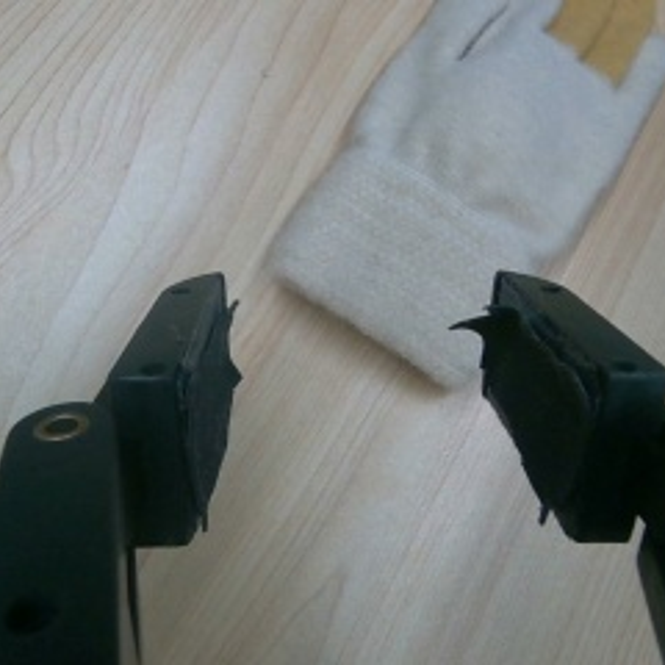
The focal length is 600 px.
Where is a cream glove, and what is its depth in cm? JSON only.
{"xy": [450, 200], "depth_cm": 19.1}
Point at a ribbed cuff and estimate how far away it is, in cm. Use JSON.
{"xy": [389, 253], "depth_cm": 18.6}
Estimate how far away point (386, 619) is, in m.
0.170
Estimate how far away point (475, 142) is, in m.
0.193
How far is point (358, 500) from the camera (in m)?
0.179
